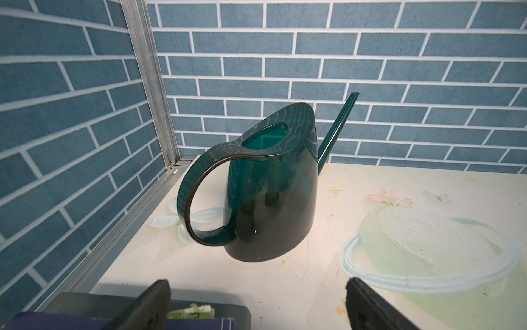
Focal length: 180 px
Q1. How much should the claw move across and up or down to aim at the watering can at pixel (275, 157)? Use a full sentence.
A1. You point straight at the watering can at pixel (275, 157) after moving 18 mm to the right and 18 mm up.

Q2. If we only count the gripper's forward direction, how far is the watering can at pixel (275, 157) from the fingertips? Use a full sentence.
A2. The watering can at pixel (275, 157) lies ahead of the gripper tips, along the gripper axis, by 116 mm.

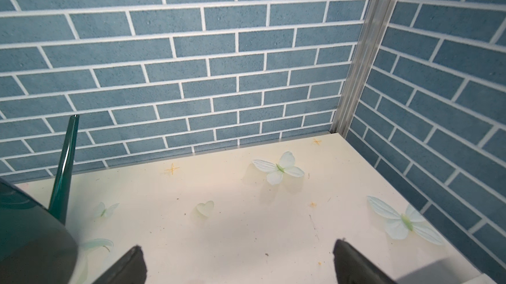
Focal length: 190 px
Q3. If we only count the gripper's forward direction, how far is the dark teal watering can at pixel (8, 229) from the fingertips? Use a full sentence.
A3. The dark teal watering can at pixel (8, 229) lies ahead of the gripper tips, along the gripper axis, by 74 mm.

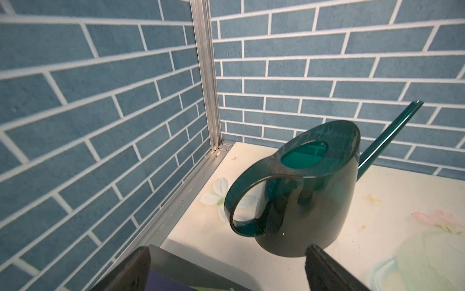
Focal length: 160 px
Q4. If we only count the gripper's forward direction, how far is the watering can at pixel (302, 181) from the fingertips? Use a full sentence.
A4. The watering can at pixel (302, 181) lies ahead of the gripper tips, along the gripper axis, by 91 mm.

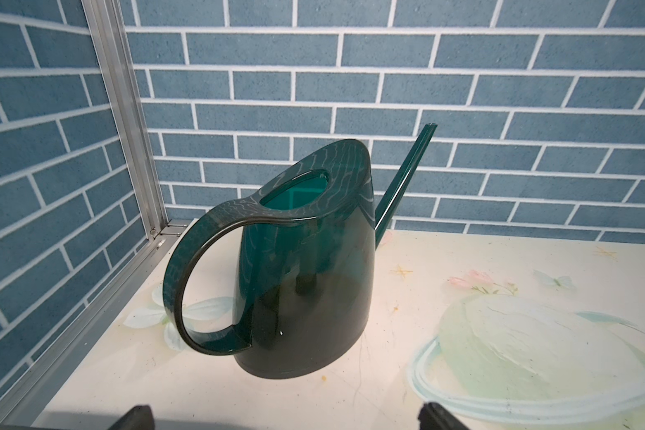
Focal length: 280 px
Q5. If we only count the gripper's forward direction, how far is the watering can at pixel (312, 221) from the fingertips? Use a full sentence.
A5. The watering can at pixel (312, 221) lies ahead of the gripper tips, along the gripper axis, by 116 mm.

